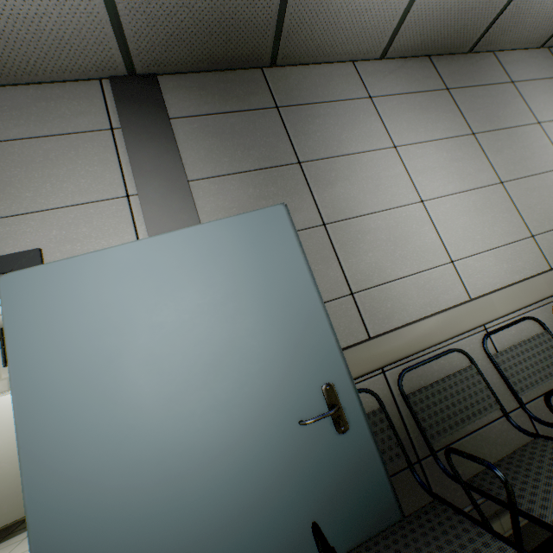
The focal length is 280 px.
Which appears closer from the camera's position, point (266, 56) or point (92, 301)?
point (92, 301)

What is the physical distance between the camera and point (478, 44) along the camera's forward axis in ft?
8.46

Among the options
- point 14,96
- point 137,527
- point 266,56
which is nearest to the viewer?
point 137,527

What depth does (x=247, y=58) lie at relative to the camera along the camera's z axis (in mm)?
1990

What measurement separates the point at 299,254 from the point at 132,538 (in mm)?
1408

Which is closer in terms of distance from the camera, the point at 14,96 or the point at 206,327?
the point at 206,327

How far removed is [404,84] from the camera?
2369 millimetres

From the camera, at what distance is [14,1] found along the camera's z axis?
1351 mm

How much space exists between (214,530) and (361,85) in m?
3.00

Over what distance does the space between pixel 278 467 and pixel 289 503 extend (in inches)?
5.6

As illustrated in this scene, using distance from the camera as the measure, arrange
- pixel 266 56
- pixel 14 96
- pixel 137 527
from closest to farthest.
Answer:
pixel 137 527 → pixel 14 96 → pixel 266 56

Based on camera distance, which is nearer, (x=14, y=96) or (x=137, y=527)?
(x=137, y=527)

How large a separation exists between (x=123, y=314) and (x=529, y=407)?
95.6 inches

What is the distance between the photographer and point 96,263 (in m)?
1.36

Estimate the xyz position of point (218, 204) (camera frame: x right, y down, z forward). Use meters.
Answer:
(-0.36, -0.45, 1.72)

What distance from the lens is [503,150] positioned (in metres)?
2.36

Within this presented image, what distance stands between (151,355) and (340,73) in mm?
2506

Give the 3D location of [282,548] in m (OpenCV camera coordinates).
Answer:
(0.03, 1.12, 1.14)

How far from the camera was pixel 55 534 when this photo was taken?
1078 mm

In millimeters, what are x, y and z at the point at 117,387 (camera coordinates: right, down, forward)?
(-710, 495, 1231)

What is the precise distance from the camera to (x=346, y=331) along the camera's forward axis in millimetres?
1646

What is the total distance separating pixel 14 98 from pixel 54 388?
1747 millimetres

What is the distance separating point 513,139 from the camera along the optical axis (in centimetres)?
243
